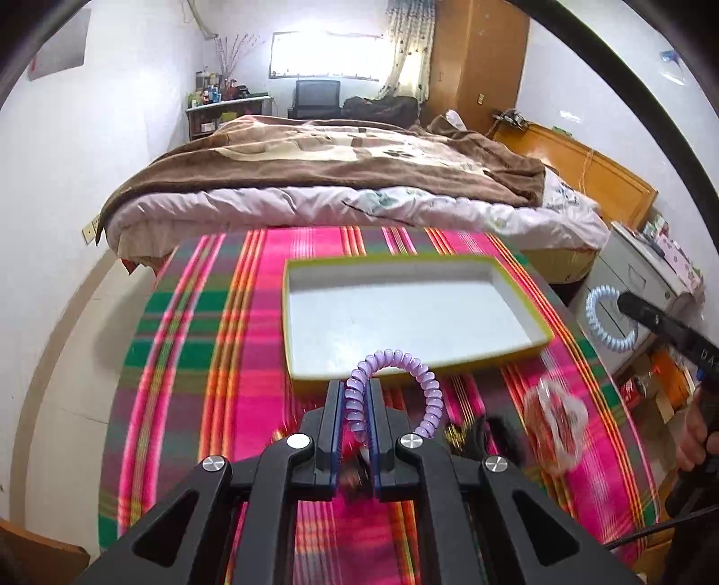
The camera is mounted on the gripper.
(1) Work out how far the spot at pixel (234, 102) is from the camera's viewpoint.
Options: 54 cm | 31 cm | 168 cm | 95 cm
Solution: 168 cm
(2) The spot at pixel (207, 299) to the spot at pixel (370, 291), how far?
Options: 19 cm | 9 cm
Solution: 19 cm
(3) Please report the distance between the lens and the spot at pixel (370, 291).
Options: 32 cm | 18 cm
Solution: 32 cm
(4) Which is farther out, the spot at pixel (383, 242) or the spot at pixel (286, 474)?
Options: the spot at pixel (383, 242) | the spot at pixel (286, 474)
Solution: the spot at pixel (383, 242)
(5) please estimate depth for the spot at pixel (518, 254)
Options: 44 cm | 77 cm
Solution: 44 cm
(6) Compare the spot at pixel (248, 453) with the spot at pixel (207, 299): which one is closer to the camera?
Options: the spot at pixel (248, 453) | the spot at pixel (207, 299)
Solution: the spot at pixel (248, 453)
